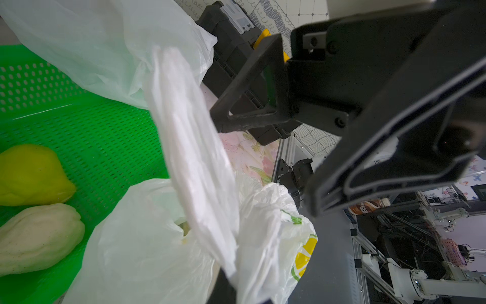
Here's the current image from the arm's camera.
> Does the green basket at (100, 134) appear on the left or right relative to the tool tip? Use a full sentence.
The side of the gripper that the green basket at (100, 134) is on is the left.
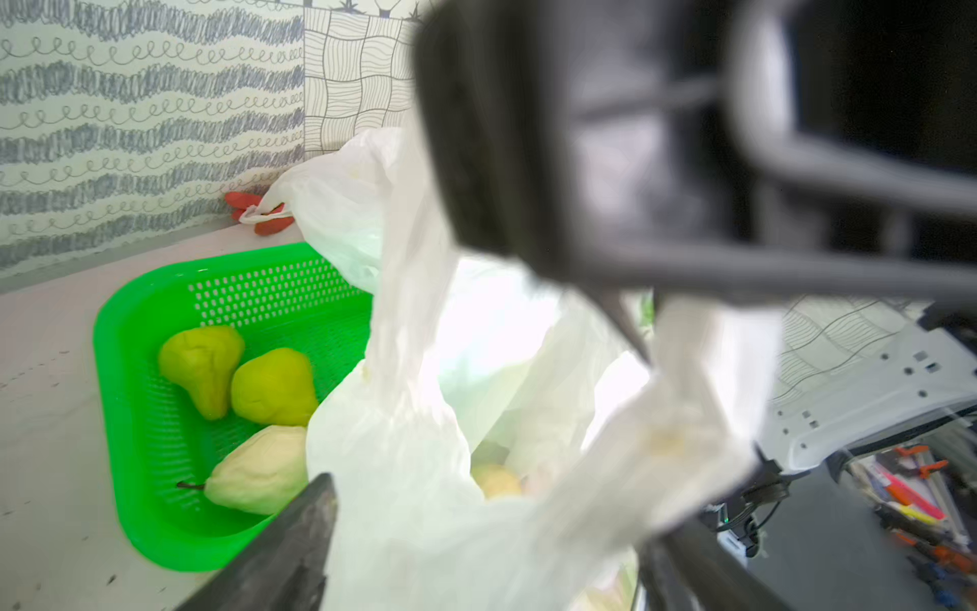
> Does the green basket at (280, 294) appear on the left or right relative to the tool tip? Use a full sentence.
The side of the gripper that the green basket at (280, 294) is on is the left.
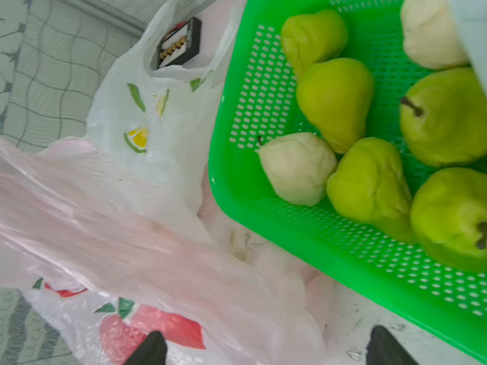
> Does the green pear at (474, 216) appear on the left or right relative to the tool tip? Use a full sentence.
The side of the gripper that the green pear at (474, 216) is on is the right.
